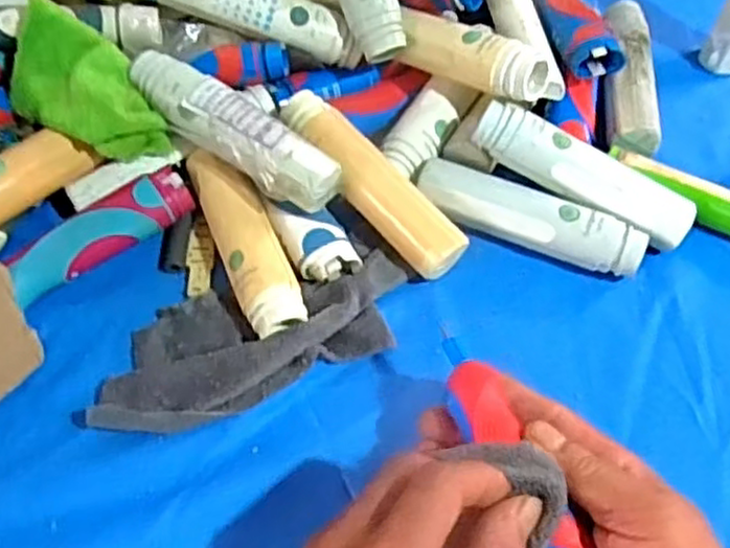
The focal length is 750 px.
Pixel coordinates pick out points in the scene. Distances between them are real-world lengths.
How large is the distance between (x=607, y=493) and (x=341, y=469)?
0.135 m

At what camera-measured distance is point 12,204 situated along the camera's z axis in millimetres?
431

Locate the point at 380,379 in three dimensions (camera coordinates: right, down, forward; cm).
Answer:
(0.8, 5.7, 41.1)

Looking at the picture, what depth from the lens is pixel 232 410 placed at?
15.64 inches

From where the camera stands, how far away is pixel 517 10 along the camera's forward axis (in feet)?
1.671

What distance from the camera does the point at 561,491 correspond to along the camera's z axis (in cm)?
31.2

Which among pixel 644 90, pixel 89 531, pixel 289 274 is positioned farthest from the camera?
pixel 644 90

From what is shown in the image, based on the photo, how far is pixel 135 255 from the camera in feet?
1.480

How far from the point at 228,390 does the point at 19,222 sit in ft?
0.571

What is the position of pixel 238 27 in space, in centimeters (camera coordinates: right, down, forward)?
(-8.0, -15.6, 47.5)

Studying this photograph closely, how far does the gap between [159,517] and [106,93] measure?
23.7 cm

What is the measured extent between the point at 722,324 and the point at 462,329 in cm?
15.2

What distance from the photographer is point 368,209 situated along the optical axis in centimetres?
44.4

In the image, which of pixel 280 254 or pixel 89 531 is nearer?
pixel 89 531

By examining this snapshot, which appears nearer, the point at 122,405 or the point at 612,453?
the point at 612,453

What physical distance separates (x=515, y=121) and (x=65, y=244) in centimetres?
27.4

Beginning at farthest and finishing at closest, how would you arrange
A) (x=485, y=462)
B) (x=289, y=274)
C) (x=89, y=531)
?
(x=289, y=274)
(x=89, y=531)
(x=485, y=462)

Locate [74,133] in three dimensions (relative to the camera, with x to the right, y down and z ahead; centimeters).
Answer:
(-16.7, -8.1, 43.1)

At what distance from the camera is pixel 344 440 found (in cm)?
39.2

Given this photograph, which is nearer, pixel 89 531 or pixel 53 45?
pixel 89 531

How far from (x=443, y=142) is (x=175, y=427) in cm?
24.4

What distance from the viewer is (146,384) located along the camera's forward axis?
1.315 feet

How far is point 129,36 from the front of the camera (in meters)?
0.467
